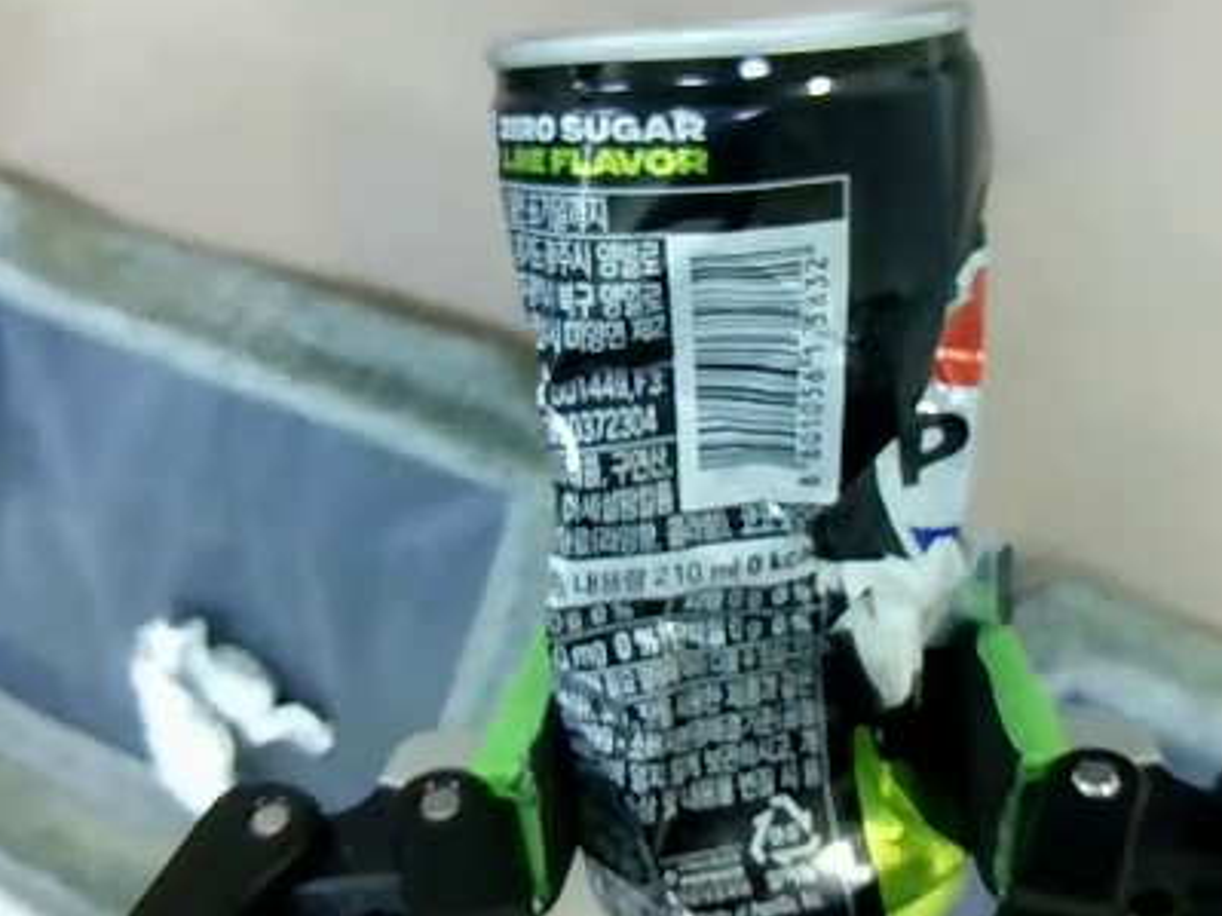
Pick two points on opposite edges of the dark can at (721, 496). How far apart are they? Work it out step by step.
True size ≈ 4.4 cm
Endpoints: (558, 509), (967, 477)
Apparent size = √((967 − 558)² + (509 − 477)²) = 410 px
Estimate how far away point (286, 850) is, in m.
0.092
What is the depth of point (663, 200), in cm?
10.0
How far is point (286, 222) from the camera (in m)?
0.332
